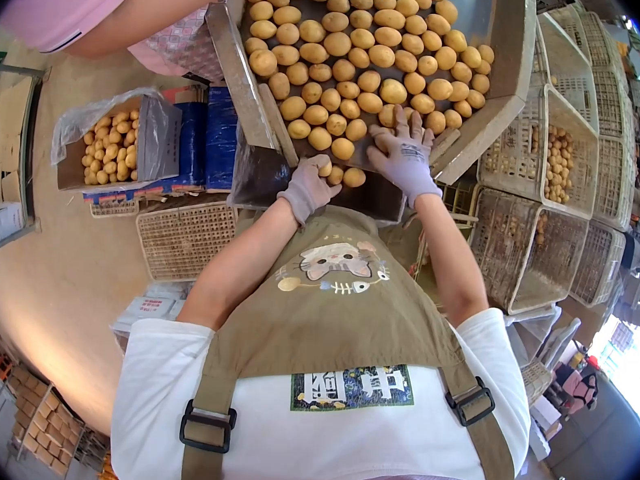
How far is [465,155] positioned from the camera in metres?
0.381

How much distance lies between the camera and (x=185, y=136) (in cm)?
78.4

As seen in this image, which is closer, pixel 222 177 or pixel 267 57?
pixel 267 57

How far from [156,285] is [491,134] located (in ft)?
4.825

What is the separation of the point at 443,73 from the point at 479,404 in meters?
0.548

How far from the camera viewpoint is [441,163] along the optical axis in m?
0.415

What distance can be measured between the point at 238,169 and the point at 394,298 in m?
0.409

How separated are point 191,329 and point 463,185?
38.09 inches

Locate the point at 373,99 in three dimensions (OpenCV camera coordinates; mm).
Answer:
(100, -257, 402)

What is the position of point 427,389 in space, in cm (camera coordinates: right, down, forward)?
(9.4, 12.9, 17.5)

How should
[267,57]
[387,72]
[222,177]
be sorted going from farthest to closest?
[222,177]
[387,72]
[267,57]

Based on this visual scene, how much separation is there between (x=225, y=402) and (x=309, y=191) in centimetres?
33.2

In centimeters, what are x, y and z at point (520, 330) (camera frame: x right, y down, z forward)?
(91.4, 40.9, 81.1)

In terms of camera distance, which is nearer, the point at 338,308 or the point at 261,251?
the point at 338,308

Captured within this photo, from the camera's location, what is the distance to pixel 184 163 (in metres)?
0.807

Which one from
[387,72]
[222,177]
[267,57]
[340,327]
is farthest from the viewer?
[222,177]

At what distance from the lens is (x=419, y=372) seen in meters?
0.188

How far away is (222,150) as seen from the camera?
30.44 inches

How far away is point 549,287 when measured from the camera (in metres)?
0.769

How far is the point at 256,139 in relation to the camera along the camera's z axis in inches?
14.10

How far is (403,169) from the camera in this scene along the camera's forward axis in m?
0.380

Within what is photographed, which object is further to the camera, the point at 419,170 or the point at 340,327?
the point at 419,170

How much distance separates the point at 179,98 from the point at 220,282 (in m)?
0.800
